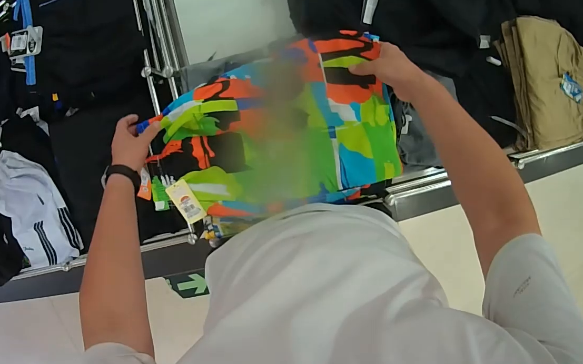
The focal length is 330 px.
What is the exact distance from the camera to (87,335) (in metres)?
0.297

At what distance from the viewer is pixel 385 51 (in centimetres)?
49.9

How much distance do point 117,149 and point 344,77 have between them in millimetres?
414

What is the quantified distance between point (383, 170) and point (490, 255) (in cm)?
28.4

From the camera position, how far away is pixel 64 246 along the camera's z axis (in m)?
0.683

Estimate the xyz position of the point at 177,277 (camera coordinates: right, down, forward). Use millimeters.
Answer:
(-609, 509, 1618)

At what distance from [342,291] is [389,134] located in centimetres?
37.2

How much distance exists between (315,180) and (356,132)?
0.392 feet

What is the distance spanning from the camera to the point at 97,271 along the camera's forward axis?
0.354m

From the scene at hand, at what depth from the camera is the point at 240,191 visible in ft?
2.050

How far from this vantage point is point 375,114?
55.6 centimetres

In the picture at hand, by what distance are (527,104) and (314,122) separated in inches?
24.08

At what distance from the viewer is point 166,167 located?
0.578m

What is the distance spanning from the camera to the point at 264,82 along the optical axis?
57.1 centimetres

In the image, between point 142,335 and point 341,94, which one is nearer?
point 142,335

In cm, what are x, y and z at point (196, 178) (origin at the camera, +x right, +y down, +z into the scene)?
(-17.7, -0.8, 58.7)

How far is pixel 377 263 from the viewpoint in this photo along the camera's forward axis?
12.18 inches

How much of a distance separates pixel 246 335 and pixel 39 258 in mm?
815

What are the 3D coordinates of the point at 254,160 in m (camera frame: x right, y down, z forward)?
(-0.071, -0.041, 0.618)

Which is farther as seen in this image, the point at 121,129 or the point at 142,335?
the point at 121,129
